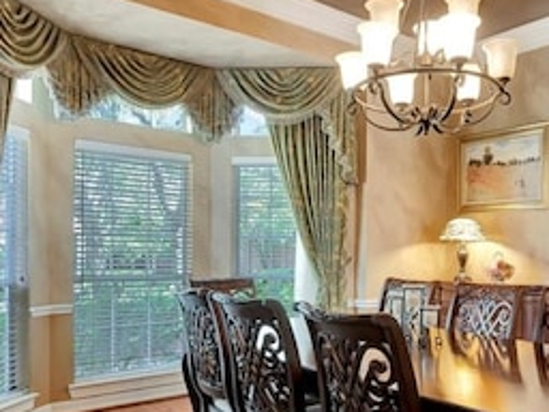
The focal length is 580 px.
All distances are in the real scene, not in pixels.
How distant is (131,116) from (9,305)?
1.53 meters

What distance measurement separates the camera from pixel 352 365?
1.63 m

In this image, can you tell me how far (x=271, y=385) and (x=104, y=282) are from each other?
253 centimetres

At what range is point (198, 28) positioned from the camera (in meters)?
3.92

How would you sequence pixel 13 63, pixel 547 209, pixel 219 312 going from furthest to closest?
pixel 547 209, pixel 13 63, pixel 219 312

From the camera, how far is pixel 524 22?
441 centimetres

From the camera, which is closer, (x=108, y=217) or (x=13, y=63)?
(x=13, y=63)

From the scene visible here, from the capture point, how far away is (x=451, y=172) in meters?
5.02

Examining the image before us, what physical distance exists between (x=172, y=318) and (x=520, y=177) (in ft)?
9.66

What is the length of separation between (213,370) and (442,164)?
10.1 ft

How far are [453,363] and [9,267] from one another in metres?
3.01

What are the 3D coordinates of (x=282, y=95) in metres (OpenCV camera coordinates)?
(0.10, -0.82, 4.51)

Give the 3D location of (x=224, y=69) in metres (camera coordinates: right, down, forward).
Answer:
(-0.33, -1.00, 4.57)

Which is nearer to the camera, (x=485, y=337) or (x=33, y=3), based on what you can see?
(x=485, y=337)

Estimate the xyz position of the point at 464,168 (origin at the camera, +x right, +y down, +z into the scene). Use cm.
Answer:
(168, -33, 493)

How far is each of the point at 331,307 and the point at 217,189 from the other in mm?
1311

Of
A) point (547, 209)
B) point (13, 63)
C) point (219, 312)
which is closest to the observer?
point (219, 312)

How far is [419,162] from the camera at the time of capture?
485 centimetres

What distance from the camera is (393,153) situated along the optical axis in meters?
4.71

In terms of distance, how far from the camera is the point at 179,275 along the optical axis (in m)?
4.67

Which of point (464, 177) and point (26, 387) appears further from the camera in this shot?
point (464, 177)

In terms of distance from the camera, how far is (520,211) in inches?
173

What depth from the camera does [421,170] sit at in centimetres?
486
